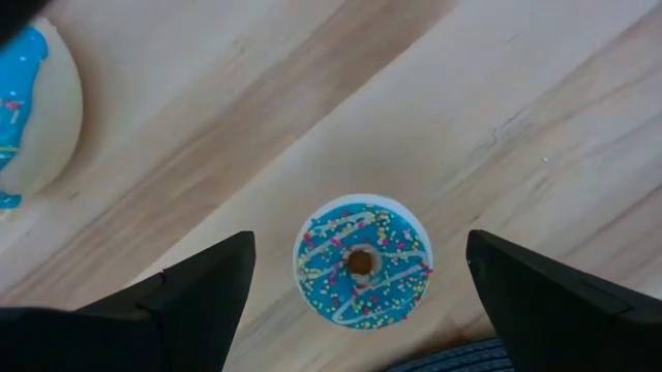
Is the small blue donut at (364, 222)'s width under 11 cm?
yep
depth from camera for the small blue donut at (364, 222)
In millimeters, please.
115
